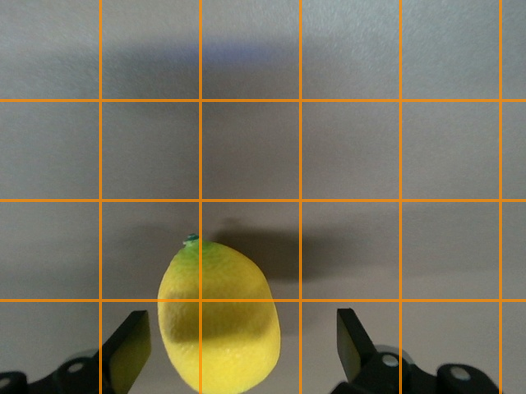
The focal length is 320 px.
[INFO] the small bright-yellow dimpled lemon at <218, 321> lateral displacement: Left: 1.0 centimetres
